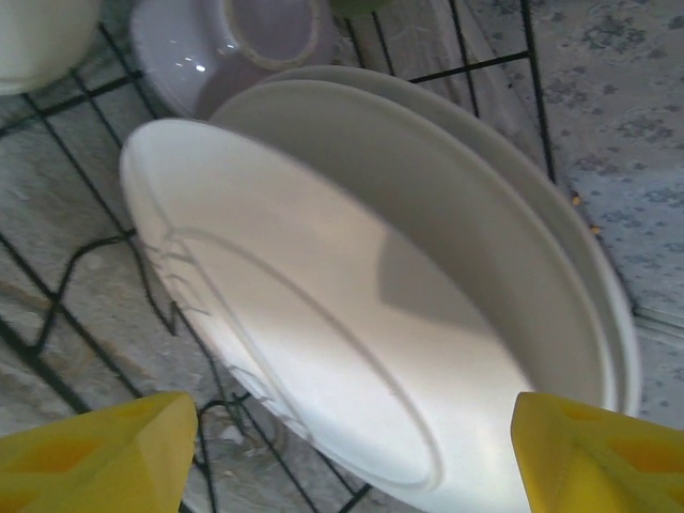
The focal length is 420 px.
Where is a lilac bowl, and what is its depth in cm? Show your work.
Pixel: (203, 50)
Edge pixels: (139, 59), (330, 59)
Span in the image = 330 - 139 = 191 px
True span: about 10.1 cm
Depth = focal length * true span / span in the image = 420 * 10.1 / 191 = 22.2 cm
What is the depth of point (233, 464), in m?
0.354
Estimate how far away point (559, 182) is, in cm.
54.6
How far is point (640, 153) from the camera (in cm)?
44.8
